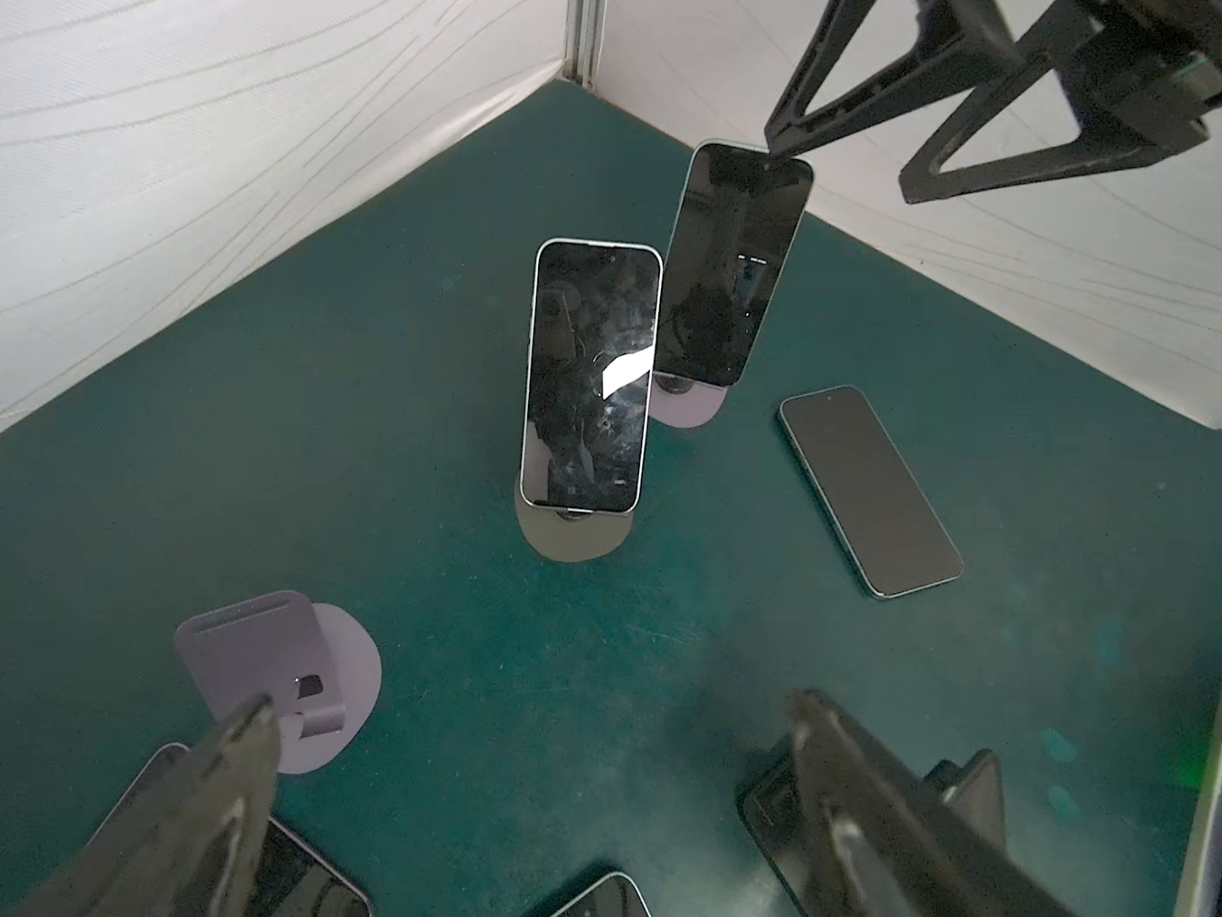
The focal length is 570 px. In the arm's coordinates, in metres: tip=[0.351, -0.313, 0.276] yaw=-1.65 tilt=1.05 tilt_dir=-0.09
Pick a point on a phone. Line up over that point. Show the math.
Phone: at (901, 549)
Spot straight below the gripper: (521, 784)
Offset right in the image ≈ 0.259 m
Offset up in the image ≈ 0.128 m
Image right, in the arm's axes = (cos(yaw), sin(yaw)) = (cos(-1.65), sin(-1.65)) = (-0.079, -0.997)
Image up, in the arm's axes = (-sin(yaw), cos(yaw)) = (0.997, -0.079)
Move = offset right × image right + offset up × image up = 0.259 × (-0.079, -0.997) + 0.128 × (0.997, -0.079) = (0.107, -0.268) m
Target = tip + move = (0.351, -0.313) + (0.107, -0.268) = (0.458, -0.581) m
Length of the move = √(0.107² + (-0.268)²) = 0.289 m
Lined up before moving (within 0.02 m)? 0.289 ≥ 0.02, so no
